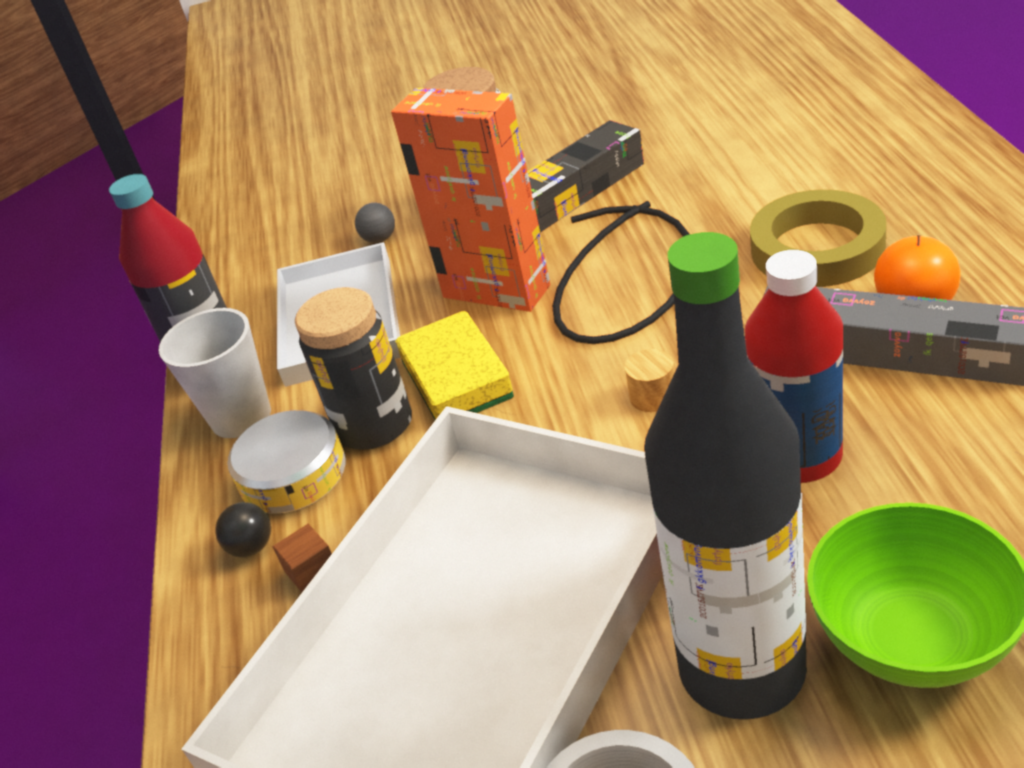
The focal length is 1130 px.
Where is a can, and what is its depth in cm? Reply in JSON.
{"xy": [287, 461], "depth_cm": 84.2}
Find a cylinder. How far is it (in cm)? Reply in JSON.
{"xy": [648, 378], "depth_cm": 84.1}
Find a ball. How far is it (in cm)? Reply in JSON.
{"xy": [374, 222], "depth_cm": 109.1}
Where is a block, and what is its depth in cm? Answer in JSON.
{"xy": [302, 555], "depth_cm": 77.3}
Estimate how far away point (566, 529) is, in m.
0.782
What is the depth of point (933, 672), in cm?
59.5
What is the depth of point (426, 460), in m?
0.826
